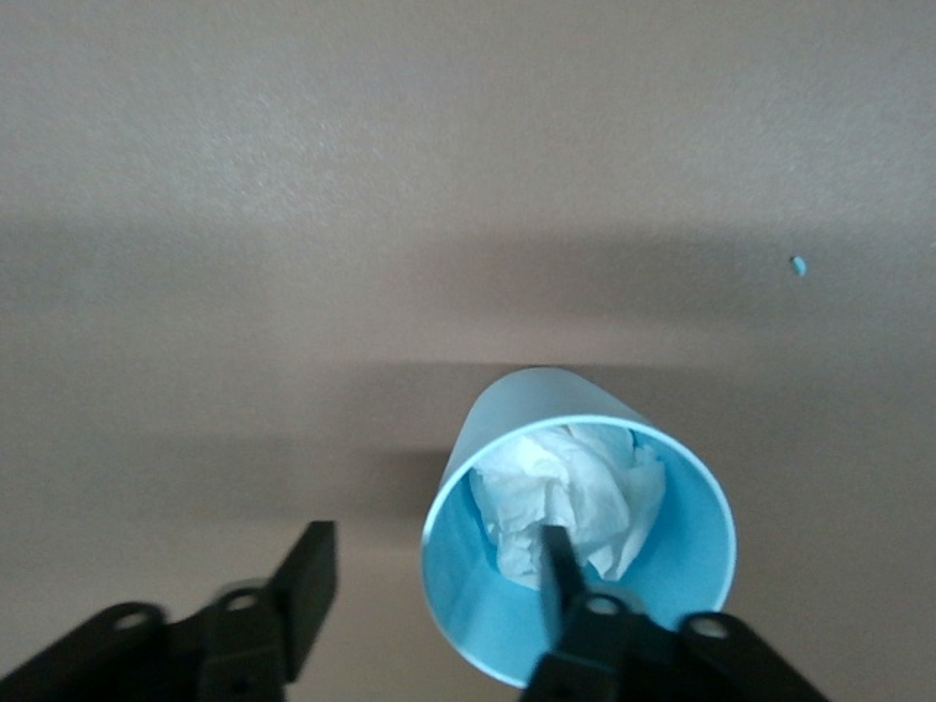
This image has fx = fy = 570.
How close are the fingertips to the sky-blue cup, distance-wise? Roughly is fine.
approx. 2 centimeters
